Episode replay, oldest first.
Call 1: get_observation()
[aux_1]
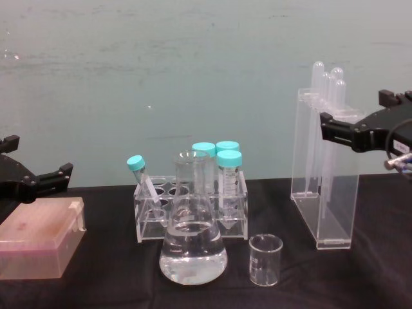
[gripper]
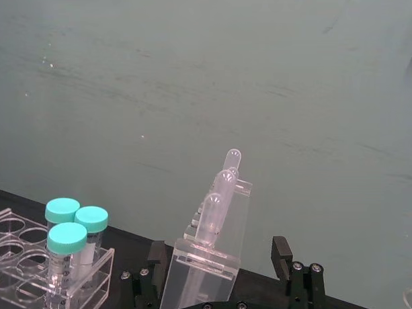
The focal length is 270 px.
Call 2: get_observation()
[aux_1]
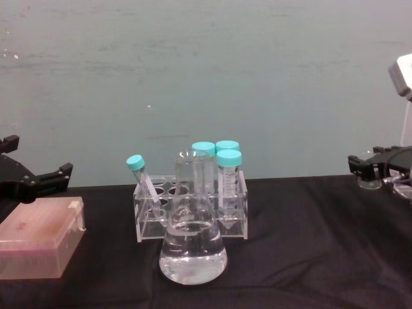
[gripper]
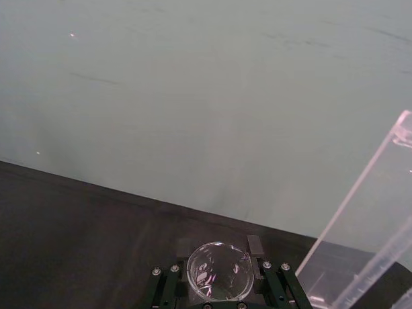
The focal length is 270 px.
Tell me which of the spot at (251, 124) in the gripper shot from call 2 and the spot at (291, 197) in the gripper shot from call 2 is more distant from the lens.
The spot at (291, 197) in the gripper shot from call 2.

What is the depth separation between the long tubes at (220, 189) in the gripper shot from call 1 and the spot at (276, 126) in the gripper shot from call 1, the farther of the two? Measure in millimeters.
524 mm.

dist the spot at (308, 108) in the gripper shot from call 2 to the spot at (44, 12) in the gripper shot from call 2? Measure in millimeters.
607 mm.

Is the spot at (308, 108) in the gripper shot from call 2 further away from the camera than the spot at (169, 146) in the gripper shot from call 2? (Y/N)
N.

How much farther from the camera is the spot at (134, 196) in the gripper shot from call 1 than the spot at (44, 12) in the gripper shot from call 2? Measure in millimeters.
314 mm.

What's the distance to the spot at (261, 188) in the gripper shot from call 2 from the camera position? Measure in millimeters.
750 mm.

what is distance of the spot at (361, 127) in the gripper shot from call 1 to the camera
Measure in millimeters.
674 mm.

